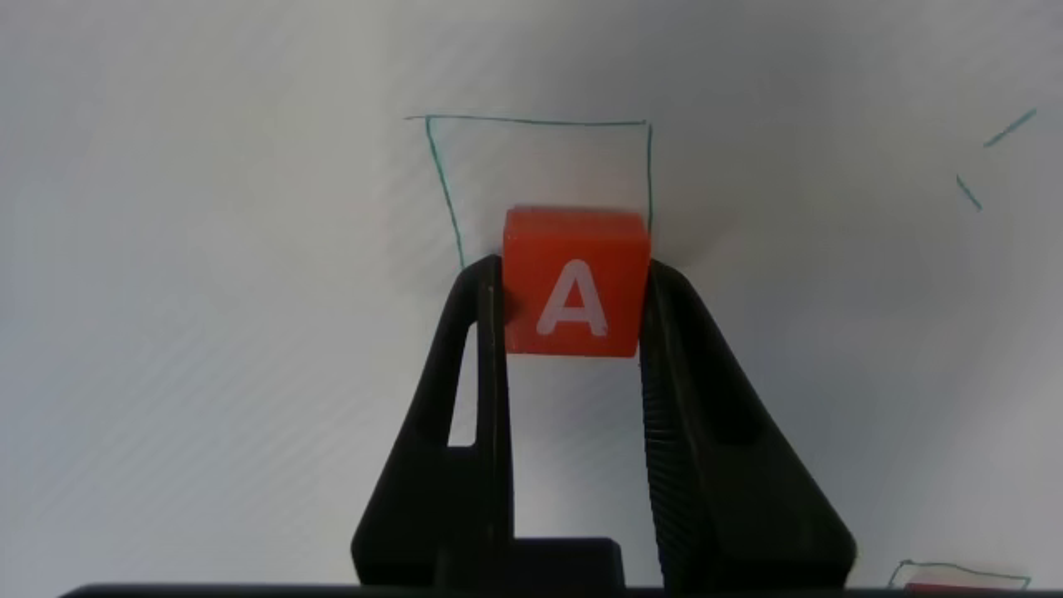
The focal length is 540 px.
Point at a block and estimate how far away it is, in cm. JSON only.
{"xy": [573, 249], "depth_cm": 10.6}
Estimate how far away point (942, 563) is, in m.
0.164
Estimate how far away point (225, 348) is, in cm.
14.5
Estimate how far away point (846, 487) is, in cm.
15.3
